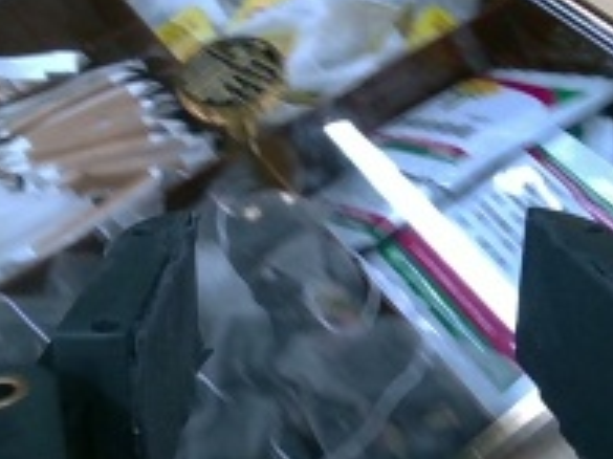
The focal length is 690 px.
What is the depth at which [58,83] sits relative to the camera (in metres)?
0.269

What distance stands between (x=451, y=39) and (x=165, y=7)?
0.397 feet

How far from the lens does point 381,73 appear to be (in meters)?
0.246

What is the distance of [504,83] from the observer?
0.258 metres

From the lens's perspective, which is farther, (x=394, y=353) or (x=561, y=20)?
(x=561, y=20)

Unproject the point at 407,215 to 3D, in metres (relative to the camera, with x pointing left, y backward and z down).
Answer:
(-0.031, -0.212, -0.004)

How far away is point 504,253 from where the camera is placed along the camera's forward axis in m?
0.201

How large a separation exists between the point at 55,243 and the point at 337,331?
9.2cm

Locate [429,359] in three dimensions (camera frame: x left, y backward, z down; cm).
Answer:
(-3.2, -18.0, 3.4)

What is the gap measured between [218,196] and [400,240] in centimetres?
5.8

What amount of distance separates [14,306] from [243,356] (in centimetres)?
6.9

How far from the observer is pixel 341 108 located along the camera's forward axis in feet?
0.789

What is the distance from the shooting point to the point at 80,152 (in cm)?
23.9

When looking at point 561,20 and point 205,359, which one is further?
point 561,20

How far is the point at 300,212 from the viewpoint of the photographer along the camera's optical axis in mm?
205

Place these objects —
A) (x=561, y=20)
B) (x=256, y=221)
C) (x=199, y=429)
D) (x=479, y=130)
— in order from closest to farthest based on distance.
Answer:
(x=199, y=429)
(x=256, y=221)
(x=479, y=130)
(x=561, y=20)

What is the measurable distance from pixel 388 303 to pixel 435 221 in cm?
3.3

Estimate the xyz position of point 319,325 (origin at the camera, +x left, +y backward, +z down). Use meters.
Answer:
(-0.003, -0.186, 0.026)

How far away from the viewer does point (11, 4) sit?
27.4 centimetres

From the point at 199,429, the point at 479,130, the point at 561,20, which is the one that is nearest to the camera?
the point at 199,429

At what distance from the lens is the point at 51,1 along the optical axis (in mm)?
283

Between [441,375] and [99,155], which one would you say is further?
[99,155]
